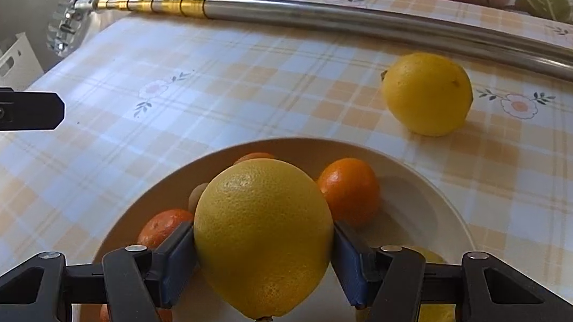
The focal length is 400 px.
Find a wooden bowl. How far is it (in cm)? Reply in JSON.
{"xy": [417, 215], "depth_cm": 19.8}
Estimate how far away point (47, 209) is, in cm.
27.3
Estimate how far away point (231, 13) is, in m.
0.438
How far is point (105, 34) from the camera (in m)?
0.502
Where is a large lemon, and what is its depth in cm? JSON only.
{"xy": [263, 222], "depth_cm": 11.5}
